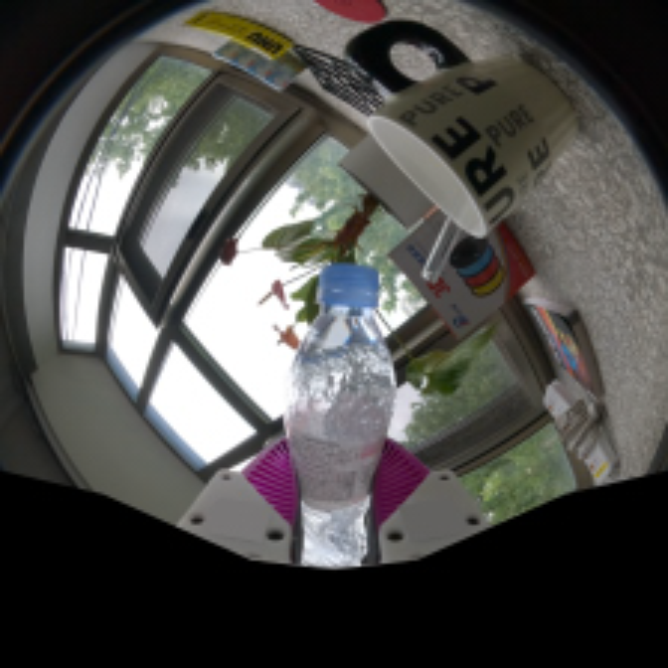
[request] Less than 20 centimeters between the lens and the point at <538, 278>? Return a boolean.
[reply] false
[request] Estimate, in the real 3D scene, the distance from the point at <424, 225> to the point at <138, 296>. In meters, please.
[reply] 1.220 meters
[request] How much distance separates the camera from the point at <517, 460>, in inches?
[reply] 30.5 inches
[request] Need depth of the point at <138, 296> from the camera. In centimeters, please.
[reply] 96.4 centimeters
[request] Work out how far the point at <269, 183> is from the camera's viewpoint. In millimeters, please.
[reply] 741 millimeters
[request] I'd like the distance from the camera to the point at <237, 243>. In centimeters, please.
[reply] 48.4 centimeters
